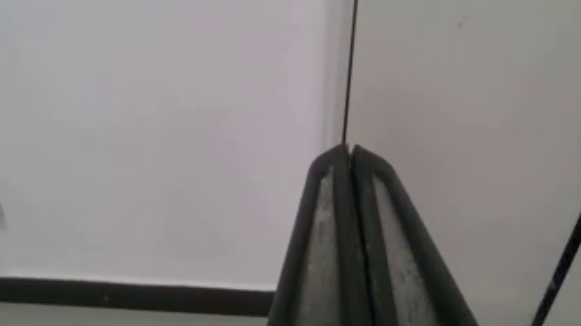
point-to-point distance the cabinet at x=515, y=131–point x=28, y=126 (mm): 652
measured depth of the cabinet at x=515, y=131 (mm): 474
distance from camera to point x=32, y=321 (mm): 1017
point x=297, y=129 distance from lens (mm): 797
